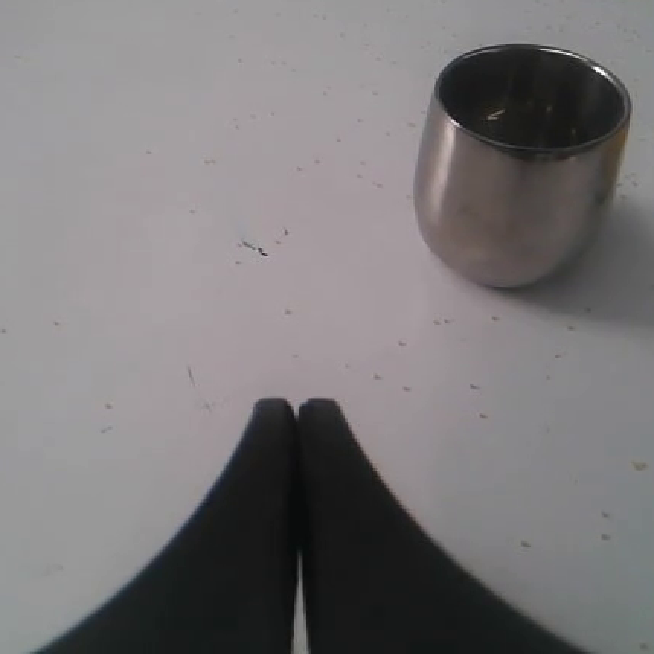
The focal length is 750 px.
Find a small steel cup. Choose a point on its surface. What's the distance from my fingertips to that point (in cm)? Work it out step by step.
Where the fingertips would meet: at (294, 454), depth ≈ 12.0 cm
Small steel cup: at (525, 131), depth ≈ 30.4 cm
Forward = object depth − fingertip depth = 30.4 − 12.0 = 18.4 cm
Right of the fingertips ≈ 9.6 cm
Down from the fingertips ≈ -8.1 cm
Total distance = √(forward² + right² + down²) = √(18.4² + 9.6² + (-8.1)²) = 22.3 cm
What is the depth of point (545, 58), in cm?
28.6
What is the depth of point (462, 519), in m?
0.226
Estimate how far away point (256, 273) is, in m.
0.301
